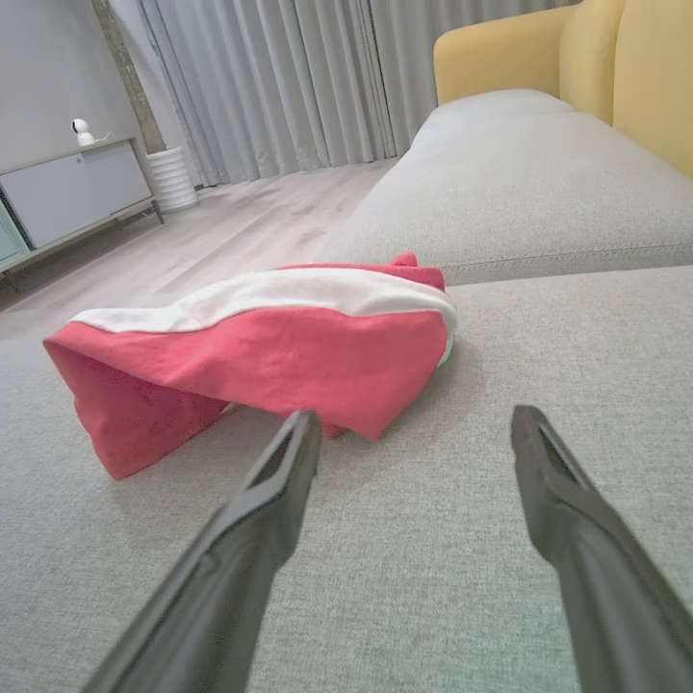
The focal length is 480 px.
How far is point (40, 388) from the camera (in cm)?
35.8
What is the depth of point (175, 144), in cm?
334.1
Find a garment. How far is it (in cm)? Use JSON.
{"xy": [320, 338], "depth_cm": 21.4}
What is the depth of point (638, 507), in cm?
18.1
